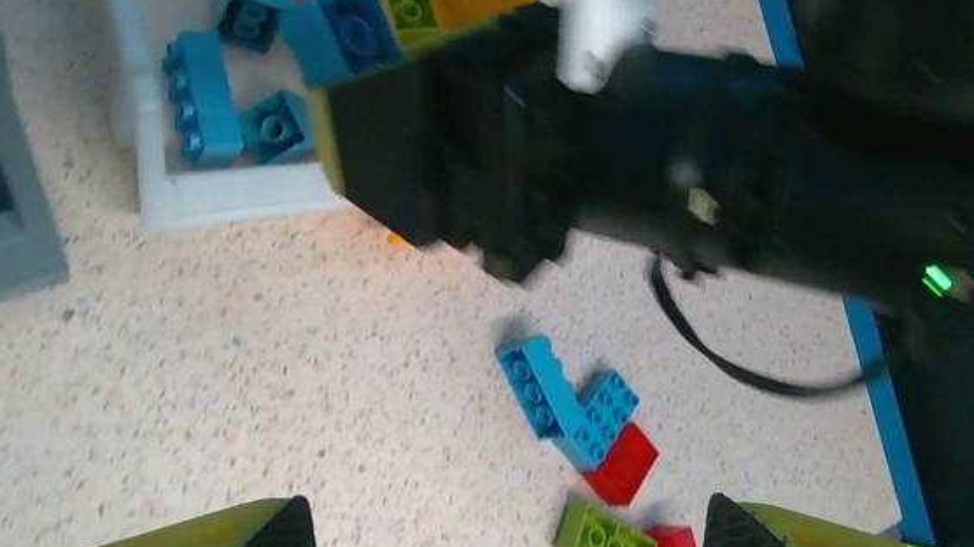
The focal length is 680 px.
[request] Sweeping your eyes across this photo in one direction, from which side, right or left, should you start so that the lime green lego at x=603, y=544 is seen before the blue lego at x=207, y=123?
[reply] Right
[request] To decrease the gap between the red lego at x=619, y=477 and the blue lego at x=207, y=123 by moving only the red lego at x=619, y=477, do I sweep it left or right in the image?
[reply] Left
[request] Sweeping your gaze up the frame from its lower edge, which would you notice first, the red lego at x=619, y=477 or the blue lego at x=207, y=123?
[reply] The red lego
